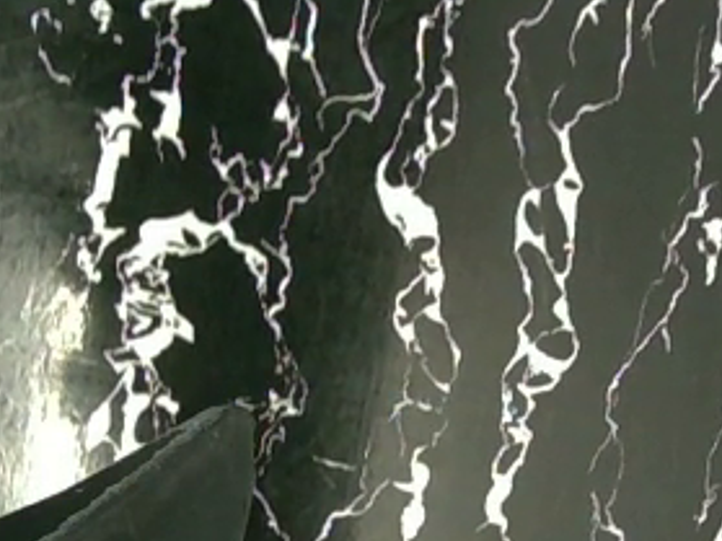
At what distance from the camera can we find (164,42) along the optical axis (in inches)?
13.73

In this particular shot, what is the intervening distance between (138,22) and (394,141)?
9.2 cm

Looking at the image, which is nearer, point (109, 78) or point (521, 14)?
point (109, 78)

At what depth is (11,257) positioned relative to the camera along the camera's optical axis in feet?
1.137

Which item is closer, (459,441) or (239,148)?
(239,148)

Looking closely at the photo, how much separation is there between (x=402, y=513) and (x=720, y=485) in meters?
0.139

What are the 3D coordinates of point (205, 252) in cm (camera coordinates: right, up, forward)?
(-5.1, 0.6, 35.8)

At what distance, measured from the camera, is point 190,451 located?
0.131m

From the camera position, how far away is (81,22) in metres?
0.343

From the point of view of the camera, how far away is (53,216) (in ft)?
1.141

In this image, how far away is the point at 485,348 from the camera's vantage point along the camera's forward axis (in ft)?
1.255

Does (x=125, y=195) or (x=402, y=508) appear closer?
(x=125, y=195)

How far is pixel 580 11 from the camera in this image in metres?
0.376

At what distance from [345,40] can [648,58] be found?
0.118 meters

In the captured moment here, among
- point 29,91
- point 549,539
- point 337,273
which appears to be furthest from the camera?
point 549,539

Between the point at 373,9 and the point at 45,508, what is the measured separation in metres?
0.278

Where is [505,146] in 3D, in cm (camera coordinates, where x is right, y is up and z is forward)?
(5.4, 4.6, 37.6)

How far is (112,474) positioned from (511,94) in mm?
280

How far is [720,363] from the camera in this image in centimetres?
40.5

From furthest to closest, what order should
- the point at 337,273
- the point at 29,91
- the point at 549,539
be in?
the point at 549,539 → the point at 337,273 → the point at 29,91

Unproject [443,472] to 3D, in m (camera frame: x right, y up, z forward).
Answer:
(0.032, -0.077, 0.385)

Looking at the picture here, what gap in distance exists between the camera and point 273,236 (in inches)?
14.26

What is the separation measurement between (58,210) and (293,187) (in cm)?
7.5
